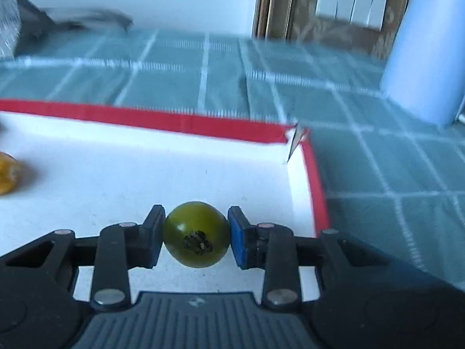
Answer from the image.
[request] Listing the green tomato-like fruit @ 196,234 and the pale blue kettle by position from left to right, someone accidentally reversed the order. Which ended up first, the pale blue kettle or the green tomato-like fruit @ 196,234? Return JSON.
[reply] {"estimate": "the pale blue kettle"}
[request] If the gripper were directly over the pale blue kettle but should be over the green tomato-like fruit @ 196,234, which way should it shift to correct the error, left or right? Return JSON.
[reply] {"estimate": "left"}
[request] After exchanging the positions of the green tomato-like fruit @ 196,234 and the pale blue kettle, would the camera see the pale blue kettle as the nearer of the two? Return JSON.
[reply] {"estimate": "yes"}
